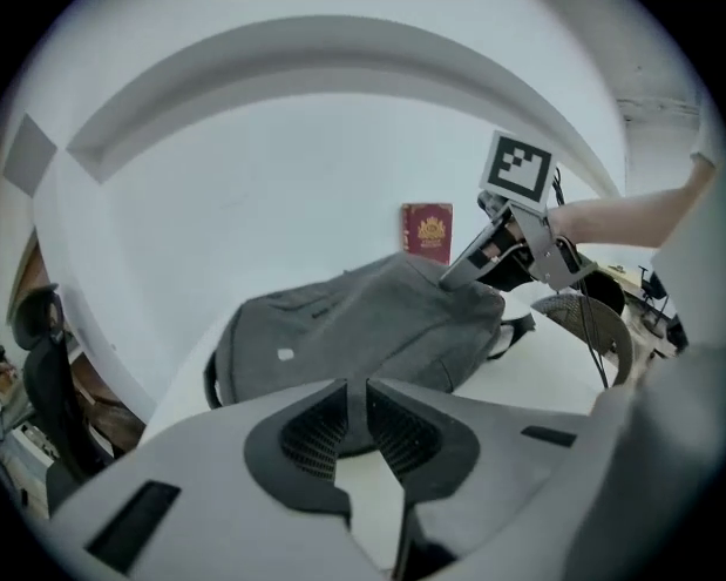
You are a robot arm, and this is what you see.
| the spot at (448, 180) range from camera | 520 millimetres |
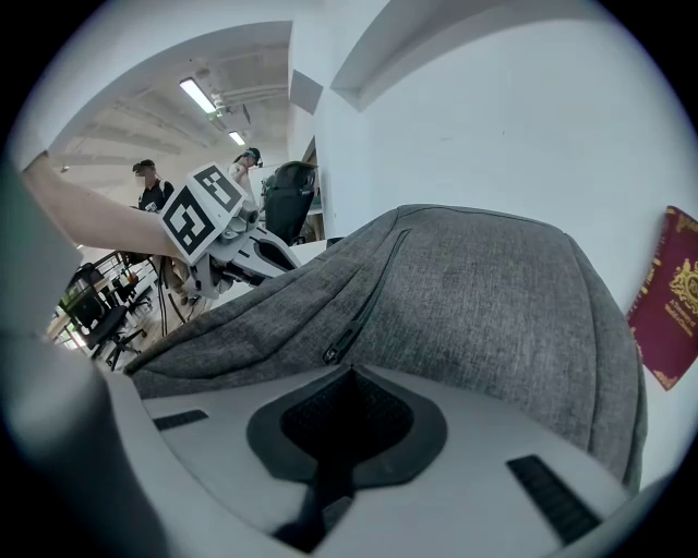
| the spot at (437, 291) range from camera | 108 millimetres |
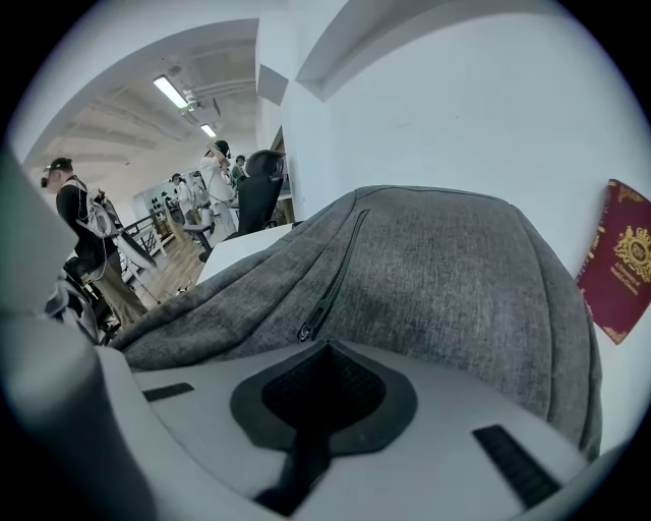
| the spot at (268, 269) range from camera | 147 millimetres |
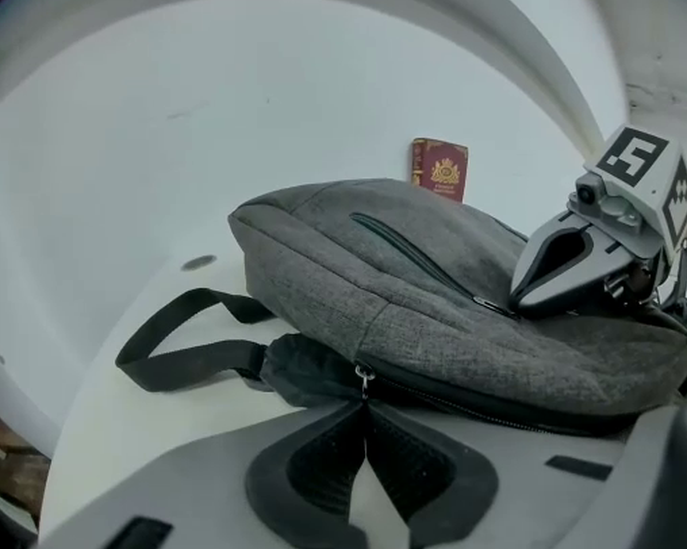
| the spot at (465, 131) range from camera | 510 millimetres |
